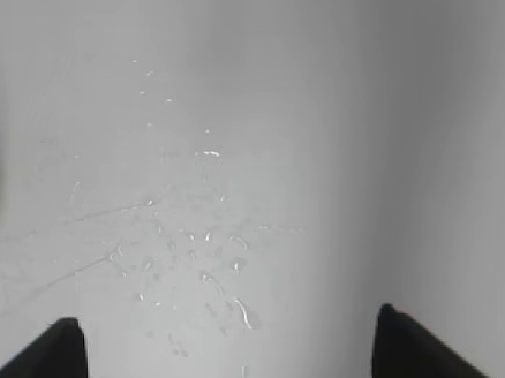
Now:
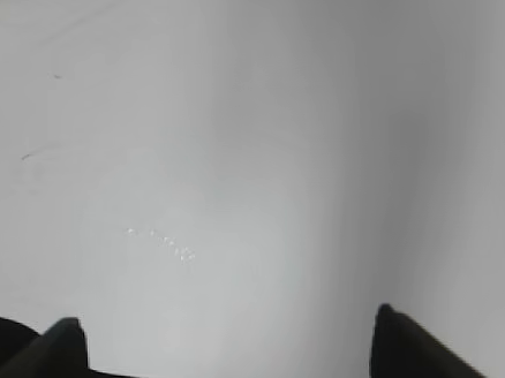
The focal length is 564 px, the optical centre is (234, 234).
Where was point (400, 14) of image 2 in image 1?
[386, 265]
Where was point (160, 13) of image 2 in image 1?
[145, 263]
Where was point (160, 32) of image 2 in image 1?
[145, 281]
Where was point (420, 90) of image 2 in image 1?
hidden
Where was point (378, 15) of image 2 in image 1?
[364, 266]
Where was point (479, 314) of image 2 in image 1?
out of view
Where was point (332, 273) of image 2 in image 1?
out of view
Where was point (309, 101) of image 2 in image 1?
[296, 345]
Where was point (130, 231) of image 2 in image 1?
out of view
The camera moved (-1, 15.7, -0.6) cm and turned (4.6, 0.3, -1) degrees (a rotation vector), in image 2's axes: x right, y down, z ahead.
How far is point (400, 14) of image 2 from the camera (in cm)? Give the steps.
In image 1: (386, 265)
Lens distortion: small
With the camera's turn undone = (386, 265) rotated by (-4.6, -0.3, 1) degrees = (383, 313)
Parallax in y = 313 - 14 = 299 px
Pixels from centre = 313 - 234 = 79 px
Depth = (focal length * move down - pixels from centre * move ahead) / parallax = (564 * 15.7 - 79 * (-0.6)) / 299 = (8854.8 - (-47.4)) / 299 = 8902.2 / 299 = 29.8 cm
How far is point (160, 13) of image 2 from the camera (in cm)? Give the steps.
In image 1: (145, 263)
Lens distortion: small
With the camera's turn undone = (145, 263) rotated by (-4.6, -0.3, 1) degrees = (140, 307)
Parallax in y = 307 - 13 = 294 px
Pixels from centre = 307 - 234 = 73 px
Depth = (focal length * move down - pixels from centre * move ahead) / parallax = (564 * 15.7 - 73 * (-0.6)) / 294 = (8854.8 - (-43.8)) / 294 = 8898.6 / 294 = 30.3 cm
